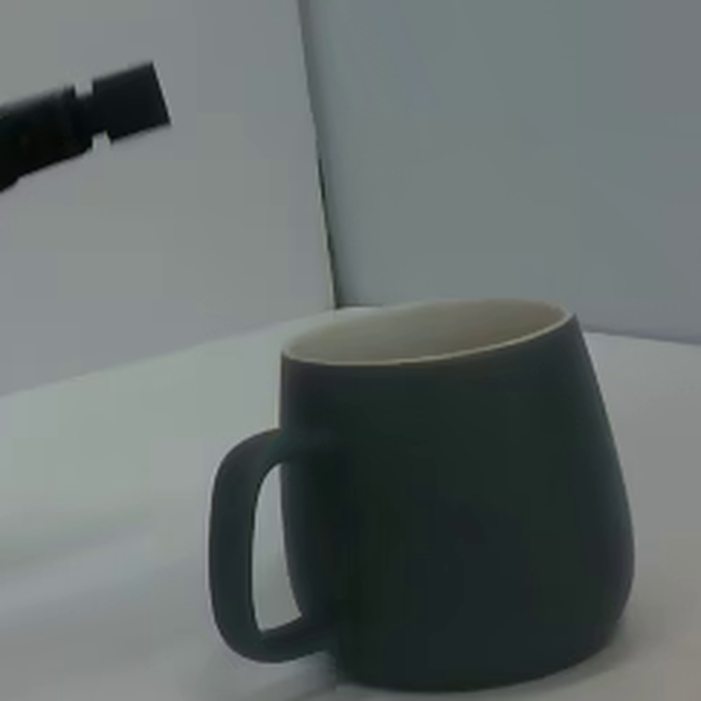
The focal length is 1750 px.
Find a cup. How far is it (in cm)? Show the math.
Position in the image: (444, 456)
Endpoints: (212, 520), (621, 479)
Span in the image = sqrt((621 - 212)^2 + (520 - 479)^2) = 411 px
Physical span: about 11.2 cm
Depth = focal length * physical span / span in the image = 1750 * 11.2 / 411 = 47.7 cm
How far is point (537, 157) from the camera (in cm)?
85.9
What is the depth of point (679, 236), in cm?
79.1
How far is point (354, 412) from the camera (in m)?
0.46
